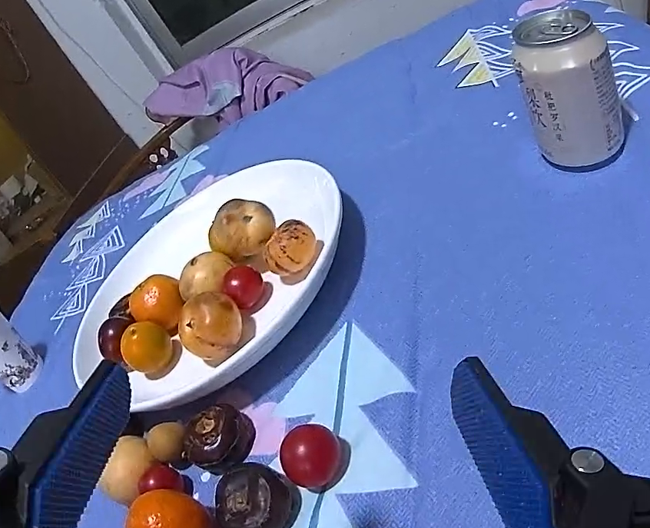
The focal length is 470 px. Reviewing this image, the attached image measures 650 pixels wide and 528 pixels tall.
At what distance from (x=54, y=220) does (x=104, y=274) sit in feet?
2.642

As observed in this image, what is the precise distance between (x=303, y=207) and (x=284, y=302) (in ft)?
0.318

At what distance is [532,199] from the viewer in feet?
0.917

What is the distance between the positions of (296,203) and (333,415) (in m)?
0.200

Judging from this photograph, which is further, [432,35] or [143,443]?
[432,35]

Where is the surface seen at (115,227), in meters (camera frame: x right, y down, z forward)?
(-0.300, -0.051, 0.632)

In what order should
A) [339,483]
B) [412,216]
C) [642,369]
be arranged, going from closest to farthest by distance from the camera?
[642,369] → [339,483] → [412,216]

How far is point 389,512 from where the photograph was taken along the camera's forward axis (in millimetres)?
189

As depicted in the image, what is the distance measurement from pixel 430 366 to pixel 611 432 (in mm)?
100

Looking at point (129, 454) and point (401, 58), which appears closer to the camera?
point (129, 454)

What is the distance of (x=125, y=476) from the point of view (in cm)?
24.5

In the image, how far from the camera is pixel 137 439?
26.8cm

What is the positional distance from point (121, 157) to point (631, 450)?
62.76 inches

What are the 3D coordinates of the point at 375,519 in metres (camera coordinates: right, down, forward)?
(0.024, 0.114, 0.189)

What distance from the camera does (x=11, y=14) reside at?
1.083 metres

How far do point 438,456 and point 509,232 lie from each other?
0.142 metres

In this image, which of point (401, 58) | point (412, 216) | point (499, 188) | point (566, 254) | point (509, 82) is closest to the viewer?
point (566, 254)

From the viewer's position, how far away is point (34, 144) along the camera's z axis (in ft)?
3.685

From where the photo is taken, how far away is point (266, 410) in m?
0.267

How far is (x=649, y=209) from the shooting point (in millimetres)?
221

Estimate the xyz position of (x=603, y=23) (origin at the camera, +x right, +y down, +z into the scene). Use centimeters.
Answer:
(27.5, -22.6, 35.7)

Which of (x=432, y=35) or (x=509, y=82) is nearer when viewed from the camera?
(x=509, y=82)

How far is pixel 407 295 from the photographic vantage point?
0.279m
